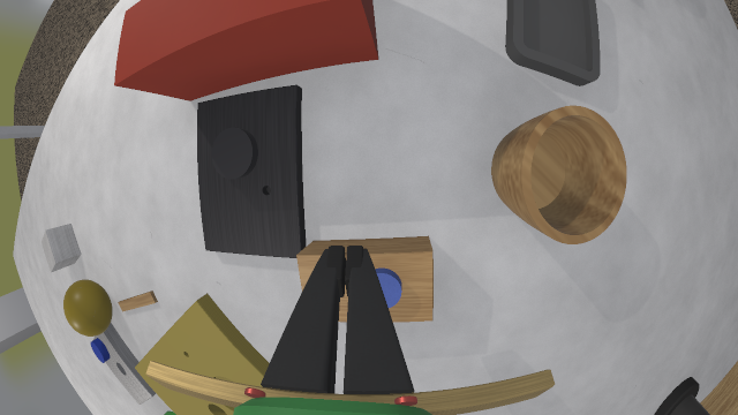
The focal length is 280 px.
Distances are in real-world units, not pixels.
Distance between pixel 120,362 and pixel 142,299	14.4 cm
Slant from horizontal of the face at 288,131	0°
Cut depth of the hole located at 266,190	0.6 cm
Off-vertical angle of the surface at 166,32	90°
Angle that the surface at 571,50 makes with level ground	0°
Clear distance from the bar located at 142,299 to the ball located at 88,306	1.3 cm
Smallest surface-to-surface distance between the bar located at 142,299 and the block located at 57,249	10.1 cm
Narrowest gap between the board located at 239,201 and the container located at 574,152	11.2 cm
